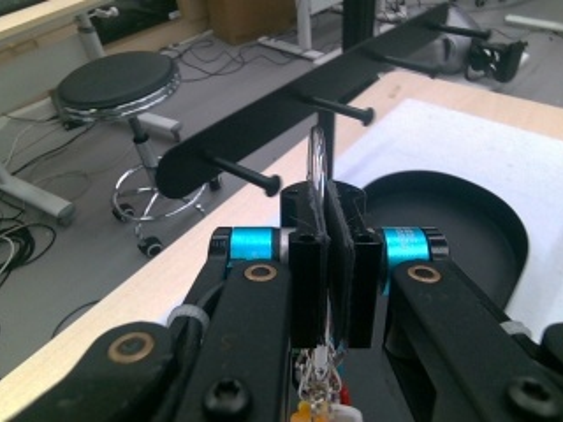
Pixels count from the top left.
The black peg rack located at (299, 97) lies at roughly 20 centimetres from the camera.
The spot at (250, 273) lies at roughly 8 centimetres from the camera.
The spot at (308, 27) lies at roughly 206 centimetres from the camera.
